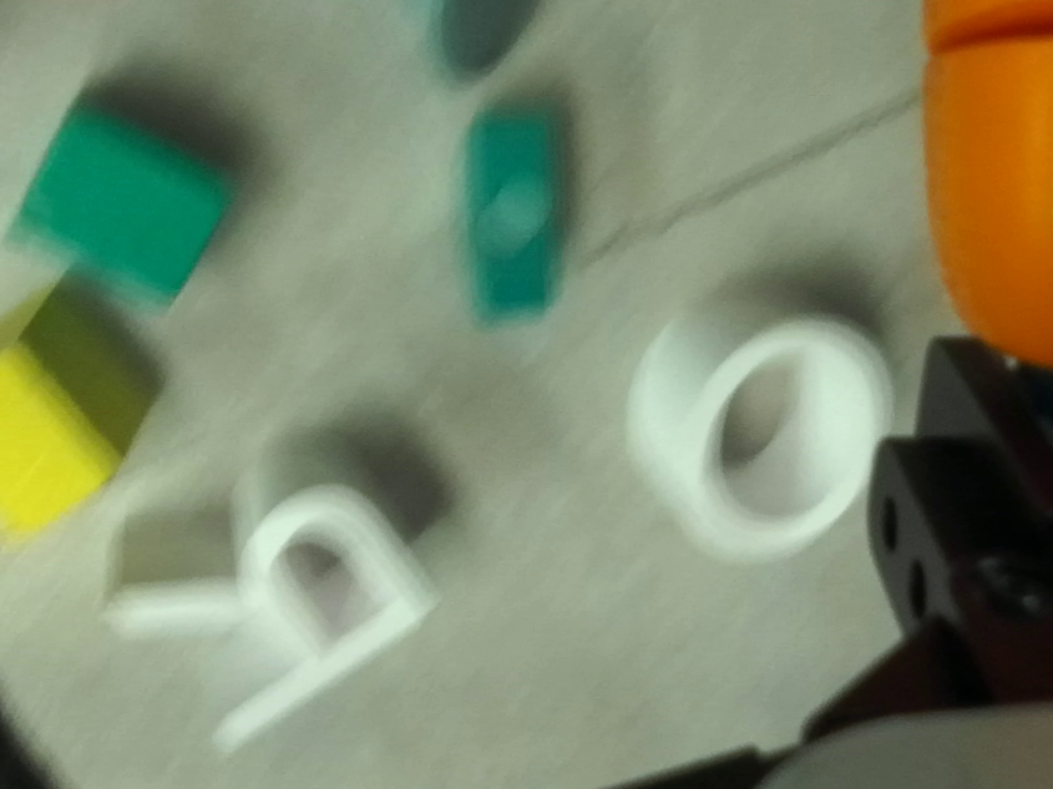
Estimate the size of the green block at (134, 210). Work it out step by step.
Real span ≈ 4.1 cm
Edges: (43, 162), (205, 248)
Apparent span = √((205 − 43)² + (248 − 162)²) = 183 px
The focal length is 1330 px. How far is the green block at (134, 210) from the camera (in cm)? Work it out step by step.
Depth = focal length × real span ÷ apparent span = 1330 × 4.1 ÷ 183 = 29.8 cm
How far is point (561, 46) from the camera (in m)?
0.359
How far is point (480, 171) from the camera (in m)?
0.339
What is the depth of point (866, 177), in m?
0.396
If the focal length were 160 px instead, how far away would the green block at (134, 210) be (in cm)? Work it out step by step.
Depth = focal length × real span ÷ apparent span = 160 × 4.1 ÷ 183 = 3.6 cm
